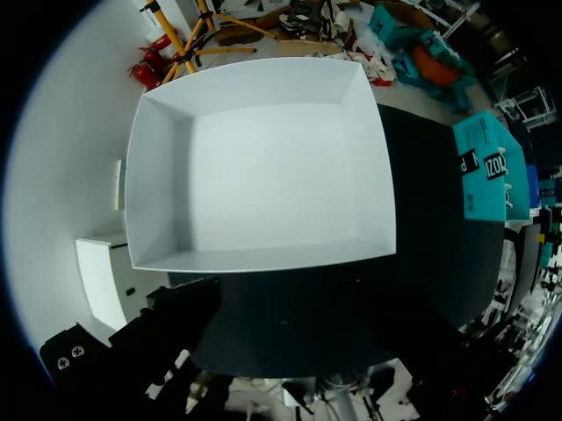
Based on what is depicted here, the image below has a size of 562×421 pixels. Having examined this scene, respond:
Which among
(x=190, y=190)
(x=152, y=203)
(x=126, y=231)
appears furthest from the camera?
(x=190, y=190)

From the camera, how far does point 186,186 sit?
1.110ft

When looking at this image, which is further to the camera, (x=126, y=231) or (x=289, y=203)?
(x=289, y=203)

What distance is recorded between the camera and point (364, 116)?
238 millimetres

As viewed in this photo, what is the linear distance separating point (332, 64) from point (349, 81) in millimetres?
56

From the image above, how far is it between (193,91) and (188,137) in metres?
0.116

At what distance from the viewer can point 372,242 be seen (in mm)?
267

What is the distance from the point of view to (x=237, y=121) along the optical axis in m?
0.336

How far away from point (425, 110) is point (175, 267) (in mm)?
1927

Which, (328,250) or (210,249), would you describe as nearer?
(328,250)

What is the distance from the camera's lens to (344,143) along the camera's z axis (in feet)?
1.113

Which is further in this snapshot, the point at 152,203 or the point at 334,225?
the point at 334,225

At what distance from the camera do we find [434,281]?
0.348 metres

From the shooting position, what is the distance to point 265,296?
34.4 centimetres

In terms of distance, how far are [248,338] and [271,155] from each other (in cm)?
39.3

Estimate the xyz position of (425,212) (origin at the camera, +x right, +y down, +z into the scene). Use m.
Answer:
(0.326, -0.007, 0.346)

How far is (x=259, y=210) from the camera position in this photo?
34.0 centimetres

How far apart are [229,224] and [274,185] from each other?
4.42 inches

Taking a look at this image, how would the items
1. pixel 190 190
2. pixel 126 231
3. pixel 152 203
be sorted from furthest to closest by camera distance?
pixel 190 190 → pixel 152 203 → pixel 126 231

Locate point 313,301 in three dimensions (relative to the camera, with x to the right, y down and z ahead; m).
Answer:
(0.056, 0.174, 0.345)

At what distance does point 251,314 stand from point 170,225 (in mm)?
246

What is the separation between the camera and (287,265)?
22.3 cm

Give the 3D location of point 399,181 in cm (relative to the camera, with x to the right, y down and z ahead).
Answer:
(24.7, -7.3, 34.5)
